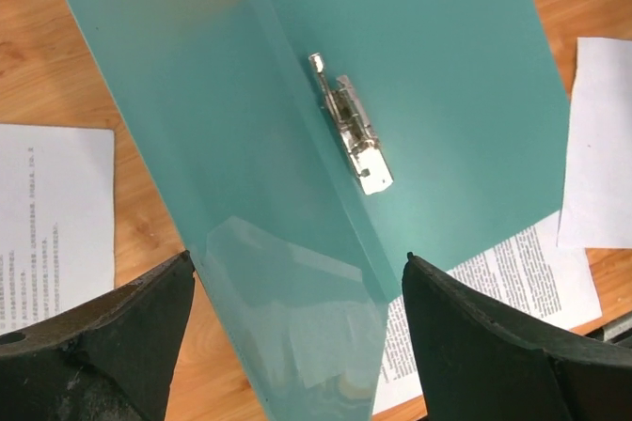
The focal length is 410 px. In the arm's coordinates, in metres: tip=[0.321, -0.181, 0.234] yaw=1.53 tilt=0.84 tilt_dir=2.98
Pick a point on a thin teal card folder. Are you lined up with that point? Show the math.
Thin teal card folder: at (489, 191)
Going straight down, the gripper lands at: (266, 219)
Gap right in the picture ~ 0.217 m
Gap up in the picture ~ 0.029 m
Picture right, in the arm's axes = (cos(yaw), sin(yaw)) = (cos(1.53), sin(1.53)) = (0.041, 0.999)
Picture up, in the arm's axes = (-sin(yaw), cos(yaw)) = (-0.999, 0.041)
Move = gap right * picture right + gap up * picture up = 0.217 * (0.041, 0.999) + 0.029 * (-0.999, 0.041) = (-0.020, 0.218) m
Goal = tip + move = (0.321, -0.181) + (-0.020, 0.218) = (0.301, 0.037) m
Length of the move = sqrt((-0.020)**2 + 0.218**2) = 0.219 m
Lined up (within 0.02 m)? 0.219 >= 0.02, so no
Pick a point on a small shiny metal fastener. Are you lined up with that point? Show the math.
Small shiny metal fastener: at (345, 109)
Going straight down, the gripper lands at: (266, 219)
Gap right in the picture ~ 0.067 m
Gap up in the picture ~ 0.099 m
Picture right, in the arm's axes = (cos(yaw), sin(yaw)) = (cos(1.53), sin(1.53)) = (0.041, 0.999)
Picture up, in the arm's axes = (-sin(yaw), cos(yaw)) = (-0.999, 0.041)
Move = gap right * picture right + gap up * picture up = 0.067 * (0.041, 0.999) + 0.099 * (-0.999, 0.041) = (-0.096, 0.071) m
Goal = tip + move = (0.321, -0.181) + (-0.096, 0.071) = (0.225, -0.110) m
Length of the move = sqrt((-0.096)**2 + 0.071**2) = 0.119 m
Lined up (within 0.02 m)? 0.119 >= 0.02, so no
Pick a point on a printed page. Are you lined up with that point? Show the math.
Printed page: at (5, 186)
Going straight down, the gripper lands at: (266, 219)
Gap right in the picture ~ -0.218 m
Gap up in the picture ~ 0.027 m
Picture right, in the arm's axes = (cos(yaw), sin(yaw)) = (cos(1.53), sin(1.53)) = (0.041, 0.999)
Picture up, in the arm's axes = (-sin(yaw), cos(yaw)) = (-0.999, 0.041)
Move = gap right * picture right + gap up * picture up = -0.218 * (0.041, 0.999) + 0.027 * (-0.999, 0.041) = (-0.036, -0.217) m
Goal = tip + move = (0.321, -0.181) + (-0.036, -0.217) = (0.285, -0.398) m
Length of the move = sqrt((-0.036)**2 + (-0.217)**2) = 0.220 m
Lined up (within 0.02 m)? 0.220 >= 0.02, so no
